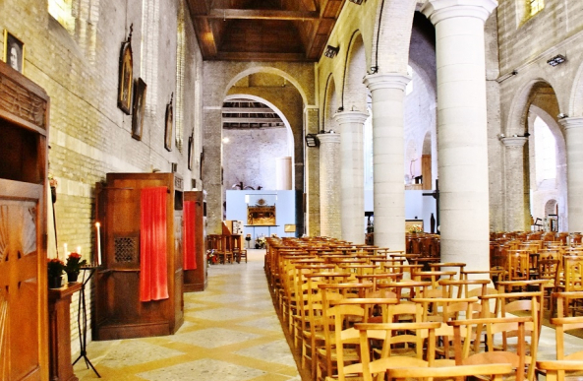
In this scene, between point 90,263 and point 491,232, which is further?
point 491,232

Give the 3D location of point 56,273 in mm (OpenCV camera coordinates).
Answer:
(-1775, 624, 3772)

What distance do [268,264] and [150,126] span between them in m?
4.17

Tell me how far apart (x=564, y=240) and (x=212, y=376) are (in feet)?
33.2

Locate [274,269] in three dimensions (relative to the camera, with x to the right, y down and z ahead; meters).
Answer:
(-0.30, 1.42, 8.91)

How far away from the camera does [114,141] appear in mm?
6950

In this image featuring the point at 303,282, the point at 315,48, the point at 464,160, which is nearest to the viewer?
the point at 303,282

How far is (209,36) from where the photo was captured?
55.7 feet

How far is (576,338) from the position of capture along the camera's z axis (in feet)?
16.7

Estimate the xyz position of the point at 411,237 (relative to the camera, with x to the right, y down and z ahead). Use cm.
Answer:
(314, 124, 1289)

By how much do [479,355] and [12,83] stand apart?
2.49 metres

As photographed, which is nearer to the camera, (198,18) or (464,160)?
(464,160)

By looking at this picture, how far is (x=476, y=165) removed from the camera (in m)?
6.61

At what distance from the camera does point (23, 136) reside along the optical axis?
2.71 meters

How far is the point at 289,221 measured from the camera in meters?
22.9

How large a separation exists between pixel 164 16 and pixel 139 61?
2.43 metres

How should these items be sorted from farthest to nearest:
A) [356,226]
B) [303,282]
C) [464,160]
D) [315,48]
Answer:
[315,48], [356,226], [464,160], [303,282]

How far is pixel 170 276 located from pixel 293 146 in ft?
55.3

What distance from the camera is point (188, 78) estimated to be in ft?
48.3

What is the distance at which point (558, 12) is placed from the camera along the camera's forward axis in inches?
535

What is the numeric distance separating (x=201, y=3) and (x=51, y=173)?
11.1 metres

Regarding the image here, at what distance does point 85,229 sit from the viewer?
18.6ft

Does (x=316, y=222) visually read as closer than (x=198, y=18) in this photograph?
No
